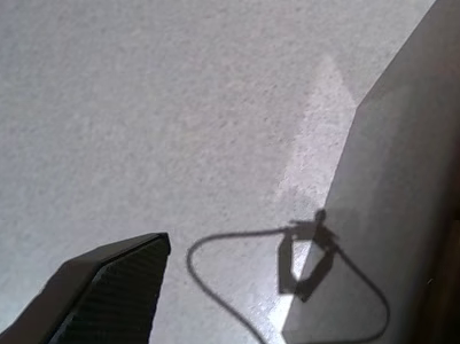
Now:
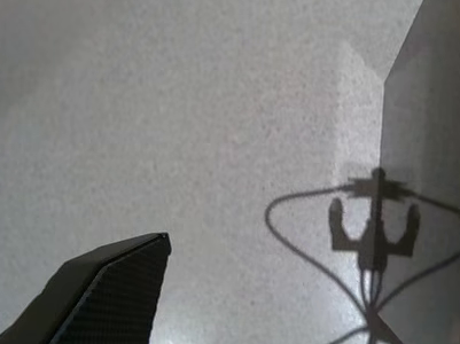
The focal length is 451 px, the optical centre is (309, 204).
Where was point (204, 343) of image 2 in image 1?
hidden
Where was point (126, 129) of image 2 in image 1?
[72, 76]
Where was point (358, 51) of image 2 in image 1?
[339, 68]
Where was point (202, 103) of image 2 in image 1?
[162, 73]
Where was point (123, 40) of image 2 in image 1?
out of view
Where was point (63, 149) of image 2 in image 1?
out of view
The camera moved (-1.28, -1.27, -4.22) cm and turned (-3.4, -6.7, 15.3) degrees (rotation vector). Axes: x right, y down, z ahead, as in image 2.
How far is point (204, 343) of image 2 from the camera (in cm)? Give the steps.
Same point in image 1: hidden, so can't triangulate
Depth by eye ≈ 58.0 cm
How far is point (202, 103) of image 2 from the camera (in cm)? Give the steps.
Same point in image 1: (162, 73)
Lens distortion: small
With the camera's turn undone = (162, 73) rotated by (3.4, 6.7, -15.3) degrees = (184, 85)
Parallax in x = 184 - 202 = -18 px
Pixels from centre = 184 - 309 = -125 px
Depth = (focal length × move right - pixels from centre × move ahead) / parallax = (451 × (-1.28) - (-125) × (-4.22)) / (-18) = (-577.28 - 527.5) / (-18) = -1104.78 / (-18) = 61.4 cm
